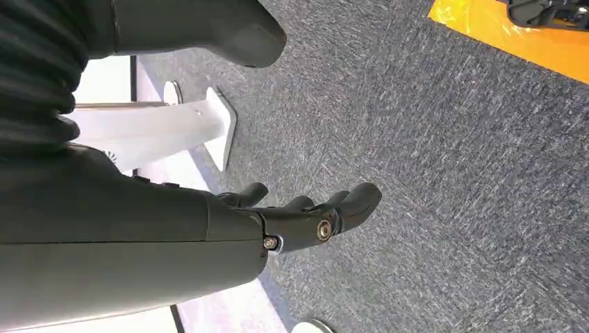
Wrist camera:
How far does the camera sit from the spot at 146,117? 126.7 centimetres
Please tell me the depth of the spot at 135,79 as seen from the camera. 296.2 centimetres
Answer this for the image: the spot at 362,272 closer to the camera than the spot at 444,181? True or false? false
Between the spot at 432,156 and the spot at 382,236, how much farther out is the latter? 13.3 centimetres
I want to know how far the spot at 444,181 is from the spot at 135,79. 314.6 centimetres
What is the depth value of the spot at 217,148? 147.8 centimetres
